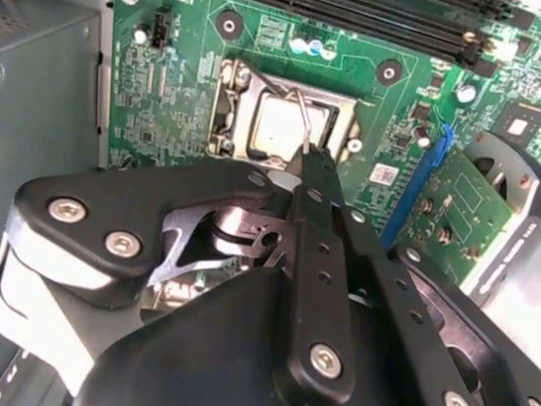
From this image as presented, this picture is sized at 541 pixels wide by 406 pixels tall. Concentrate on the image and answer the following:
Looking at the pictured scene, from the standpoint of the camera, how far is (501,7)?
0.147 m

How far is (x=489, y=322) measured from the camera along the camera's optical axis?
10.2cm

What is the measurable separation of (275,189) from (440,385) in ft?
0.233

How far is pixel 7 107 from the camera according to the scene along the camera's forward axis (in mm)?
129

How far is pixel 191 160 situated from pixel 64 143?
2.38 inches

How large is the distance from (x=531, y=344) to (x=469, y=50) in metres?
0.174

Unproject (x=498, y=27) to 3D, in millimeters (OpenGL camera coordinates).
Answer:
(99, 76, -164)

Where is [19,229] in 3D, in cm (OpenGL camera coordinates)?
(-4.4, -0.5, -6.9)

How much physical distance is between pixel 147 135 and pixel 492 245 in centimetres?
16.6

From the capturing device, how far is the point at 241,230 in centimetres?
11.3

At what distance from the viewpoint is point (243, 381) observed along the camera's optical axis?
6.4 cm

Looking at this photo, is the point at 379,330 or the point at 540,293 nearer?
the point at 379,330

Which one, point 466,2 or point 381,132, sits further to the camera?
point 381,132

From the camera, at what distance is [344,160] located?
0.205m

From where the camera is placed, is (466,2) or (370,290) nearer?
(370,290)

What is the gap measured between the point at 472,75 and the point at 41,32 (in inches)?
7.06

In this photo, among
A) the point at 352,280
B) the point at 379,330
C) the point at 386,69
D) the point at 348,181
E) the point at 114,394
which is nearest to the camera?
the point at 114,394

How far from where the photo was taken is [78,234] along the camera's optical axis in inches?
2.75

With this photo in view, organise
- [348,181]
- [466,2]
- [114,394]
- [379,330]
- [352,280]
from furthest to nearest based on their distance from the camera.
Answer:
[348,181], [466,2], [352,280], [379,330], [114,394]

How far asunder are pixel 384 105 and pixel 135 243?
0.150m

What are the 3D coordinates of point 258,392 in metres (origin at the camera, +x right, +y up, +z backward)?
(-0.002, -0.030, -0.063)

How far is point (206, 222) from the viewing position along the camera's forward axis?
113mm

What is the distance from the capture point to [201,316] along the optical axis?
2.84 inches
